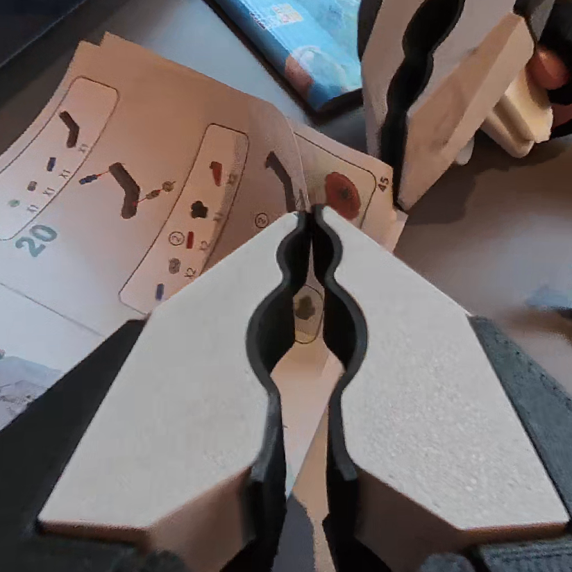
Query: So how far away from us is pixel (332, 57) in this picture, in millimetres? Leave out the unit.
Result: 249
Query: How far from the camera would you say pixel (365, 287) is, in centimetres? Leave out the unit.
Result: 10.3
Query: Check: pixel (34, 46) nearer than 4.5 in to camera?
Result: no
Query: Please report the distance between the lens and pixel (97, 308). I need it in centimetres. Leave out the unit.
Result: 16.8
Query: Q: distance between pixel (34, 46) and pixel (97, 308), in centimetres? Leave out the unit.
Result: 11.5
